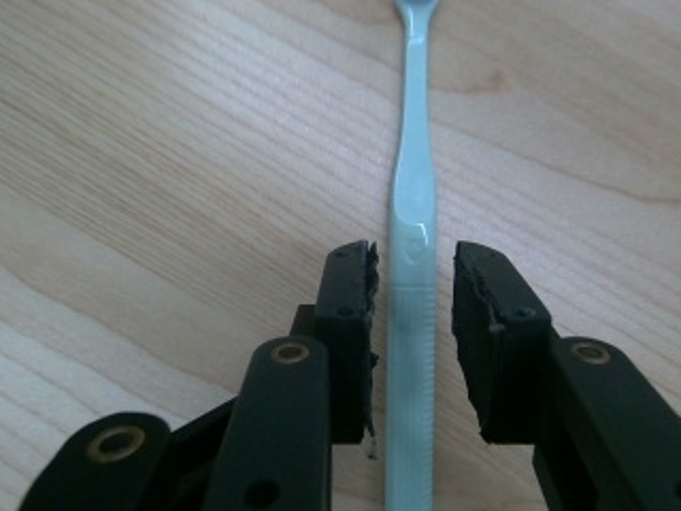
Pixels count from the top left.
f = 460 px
Give me the depth of the toothbrush at [413, 160]. -> About 5 inches
Depth of the point at [145, 165] from the viewer? -> About 5 inches
Camera-to-point at [609, 39] range? -> About 5 inches
What's the depth to the point at [373, 407]? -> About 4 inches
So how far away from us is the point at [573, 233] in this picture? -> About 5 inches
